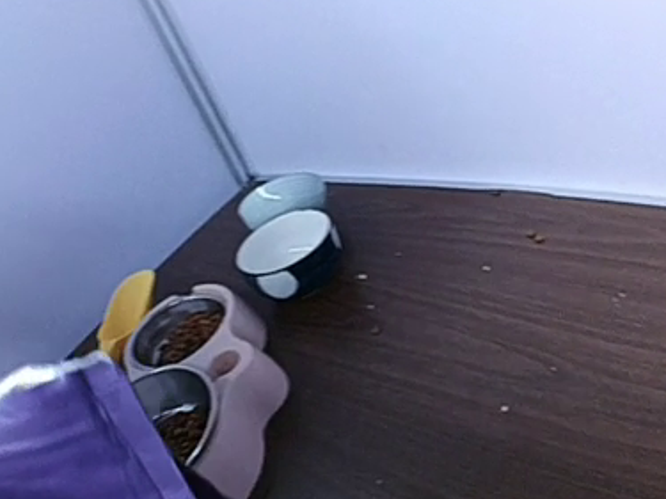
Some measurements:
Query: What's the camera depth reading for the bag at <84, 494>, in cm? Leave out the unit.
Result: 12.4
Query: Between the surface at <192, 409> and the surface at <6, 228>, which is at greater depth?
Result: surface at <6, 228>
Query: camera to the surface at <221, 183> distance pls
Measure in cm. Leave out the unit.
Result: 101.9
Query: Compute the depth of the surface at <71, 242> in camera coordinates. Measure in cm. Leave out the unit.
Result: 82.6
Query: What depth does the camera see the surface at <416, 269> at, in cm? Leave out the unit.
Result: 63.4
